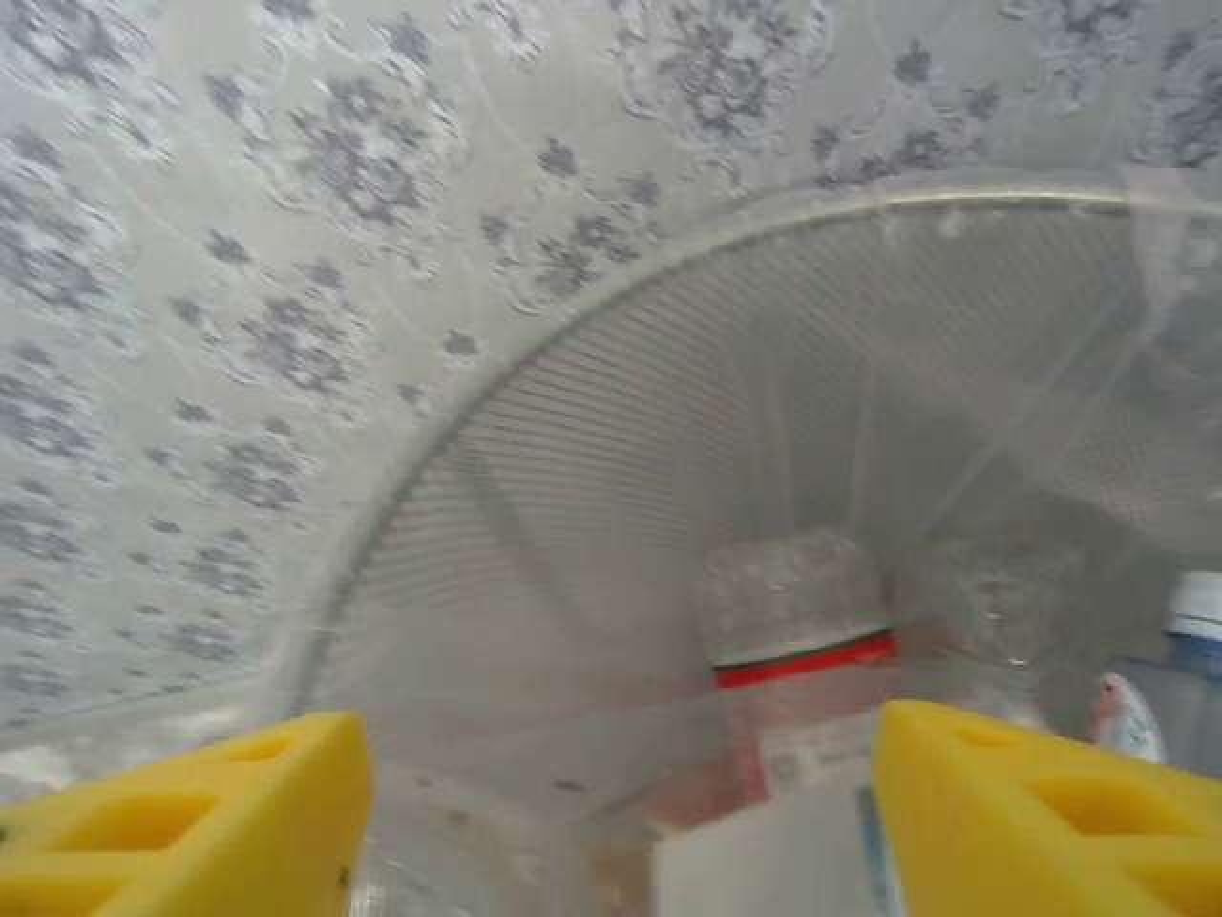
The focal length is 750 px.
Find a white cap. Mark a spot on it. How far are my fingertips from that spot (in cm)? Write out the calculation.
Where the fingertips would meet: pixel (621, 741), depth ≈ 9.3 cm
White cap: pixel (1190, 616), depth ≈ 20.0 cm
Ahead = object depth − fingertip depth = 20.0 − 9.3 = 10.7 cm
Right of the fingertips ≈ 15.5 cm
Down from the fingertips ≈ 0.7 cm
Distance = √(ahead² + right² + down²) = √(10.7² + 15.5² + 0.7²) = 18.8 cm
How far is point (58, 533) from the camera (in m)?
0.353
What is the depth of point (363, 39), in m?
0.206
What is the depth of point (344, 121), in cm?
22.3
